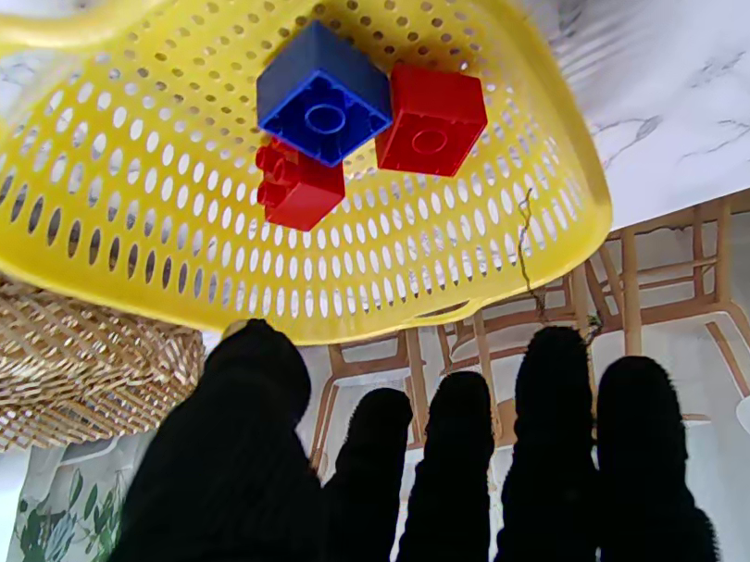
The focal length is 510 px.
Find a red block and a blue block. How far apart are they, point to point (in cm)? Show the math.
Red block: pixel (427, 140), depth ≈ 18.2 cm
Blue block: pixel (324, 107), depth ≈ 16.0 cm
Difference in the image plane ≈ 3.3 cm
Depth difference = 18.2 - 16.0 = 2.2 cm
Straight-line distance = √(difference in the image plane² + depth difference²) = √(3.3² + 2.2²) = 4.0 cm
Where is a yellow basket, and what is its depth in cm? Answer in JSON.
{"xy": [98, 186], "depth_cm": 16.8}
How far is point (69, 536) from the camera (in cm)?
87.0
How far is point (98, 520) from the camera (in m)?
0.846
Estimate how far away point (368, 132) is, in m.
0.167
